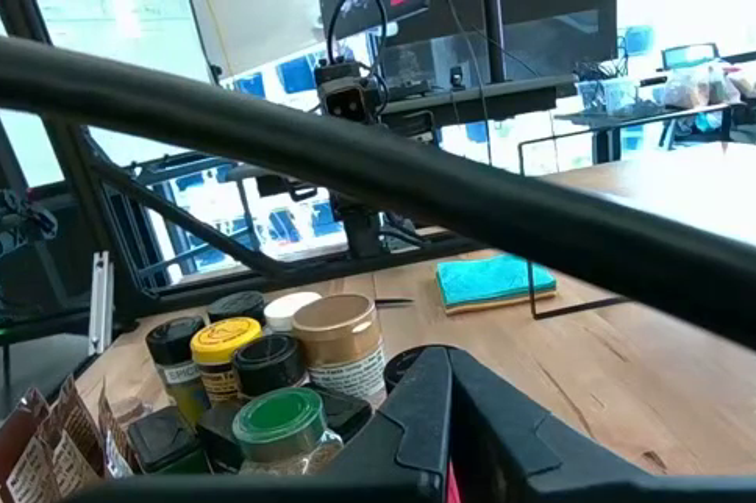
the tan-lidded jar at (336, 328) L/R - left
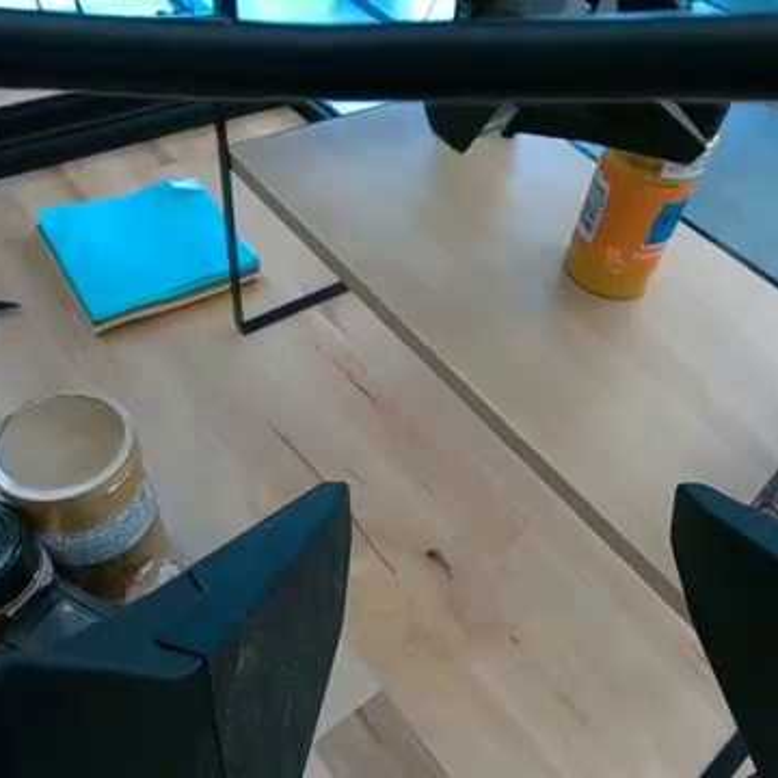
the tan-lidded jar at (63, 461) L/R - left
